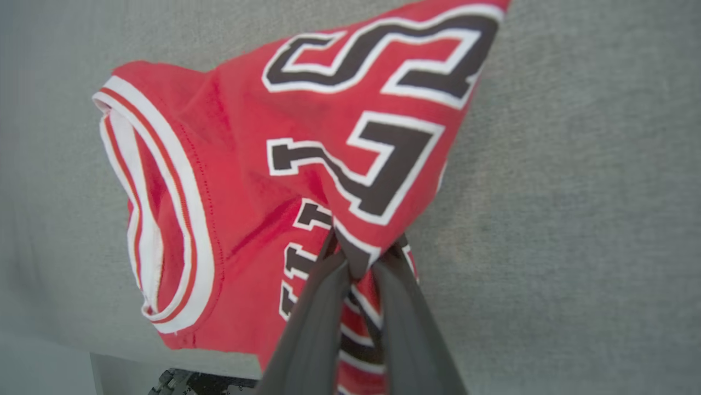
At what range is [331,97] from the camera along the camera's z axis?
2.68 inches

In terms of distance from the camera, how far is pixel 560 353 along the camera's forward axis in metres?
0.106

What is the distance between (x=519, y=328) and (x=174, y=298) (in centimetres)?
17.9

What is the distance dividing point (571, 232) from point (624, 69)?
6.1 centimetres

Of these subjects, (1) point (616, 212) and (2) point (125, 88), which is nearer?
(1) point (616, 212)

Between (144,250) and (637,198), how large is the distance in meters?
0.236

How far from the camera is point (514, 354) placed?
0.370ft

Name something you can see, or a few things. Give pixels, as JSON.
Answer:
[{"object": "jersey", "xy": [246, 137]}]

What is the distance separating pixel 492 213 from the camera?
10.9cm

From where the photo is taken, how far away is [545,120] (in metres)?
0.101

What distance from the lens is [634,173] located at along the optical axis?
0.302 feet

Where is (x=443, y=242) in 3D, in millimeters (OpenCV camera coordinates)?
(41, 20, 117)

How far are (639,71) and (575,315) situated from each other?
9.3cm

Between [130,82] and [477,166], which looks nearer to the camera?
[477,166]

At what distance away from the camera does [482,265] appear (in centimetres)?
11.2

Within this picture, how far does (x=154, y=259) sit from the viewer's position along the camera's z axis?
15.4cm

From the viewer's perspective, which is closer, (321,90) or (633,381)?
(321,90)

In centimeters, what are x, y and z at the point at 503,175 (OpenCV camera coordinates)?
(6.1, -0.8, 10.7)
